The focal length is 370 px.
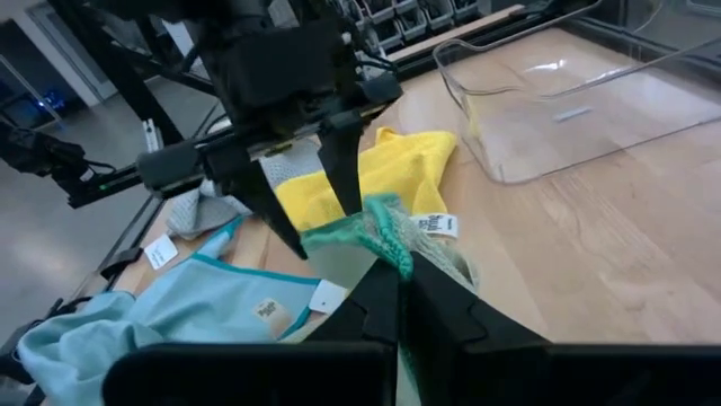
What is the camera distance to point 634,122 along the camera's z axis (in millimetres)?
359

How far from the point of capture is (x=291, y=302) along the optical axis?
13.27 inches

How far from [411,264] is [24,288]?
10.832 ft

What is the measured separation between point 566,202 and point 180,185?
306mm

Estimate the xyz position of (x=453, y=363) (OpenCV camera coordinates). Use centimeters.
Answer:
(1.5, 2.7, 6.1)

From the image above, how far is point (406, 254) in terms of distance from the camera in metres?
0.096

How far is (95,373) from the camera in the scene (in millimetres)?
283

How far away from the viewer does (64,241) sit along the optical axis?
278.0 cm

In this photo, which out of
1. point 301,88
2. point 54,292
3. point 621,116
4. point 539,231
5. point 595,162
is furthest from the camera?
point 54,292

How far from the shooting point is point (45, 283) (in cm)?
235.5

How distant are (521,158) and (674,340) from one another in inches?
8.42

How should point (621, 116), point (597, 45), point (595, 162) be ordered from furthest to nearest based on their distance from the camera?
point (597, 45)
point (621, 116)
point (595, 162)

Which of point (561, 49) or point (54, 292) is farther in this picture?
point (54, 292)

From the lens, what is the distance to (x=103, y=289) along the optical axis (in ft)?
1.581

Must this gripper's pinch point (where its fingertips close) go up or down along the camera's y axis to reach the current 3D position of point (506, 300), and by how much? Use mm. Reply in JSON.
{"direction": "down", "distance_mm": 51}

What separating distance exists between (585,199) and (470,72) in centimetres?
34.7

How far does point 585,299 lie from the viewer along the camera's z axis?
0.246 metres

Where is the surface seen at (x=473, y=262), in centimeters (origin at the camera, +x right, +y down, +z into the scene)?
(9.2, 4.7, 30.1)

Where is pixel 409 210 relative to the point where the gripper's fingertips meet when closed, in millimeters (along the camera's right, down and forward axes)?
(35, -14, 243)

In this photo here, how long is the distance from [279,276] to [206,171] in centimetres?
17.9

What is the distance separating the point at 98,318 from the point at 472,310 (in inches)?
17.03

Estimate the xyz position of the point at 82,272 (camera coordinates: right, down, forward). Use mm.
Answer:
(-1781, 427, 2300)

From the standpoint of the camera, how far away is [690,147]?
1.024 feet

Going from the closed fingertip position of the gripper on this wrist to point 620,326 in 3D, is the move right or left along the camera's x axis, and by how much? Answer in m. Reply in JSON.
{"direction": "right", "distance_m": 0.151}

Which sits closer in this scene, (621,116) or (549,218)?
(549,218)

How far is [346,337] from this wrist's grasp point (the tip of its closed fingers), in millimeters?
52

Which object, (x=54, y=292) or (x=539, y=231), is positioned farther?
(x=54, y=292)
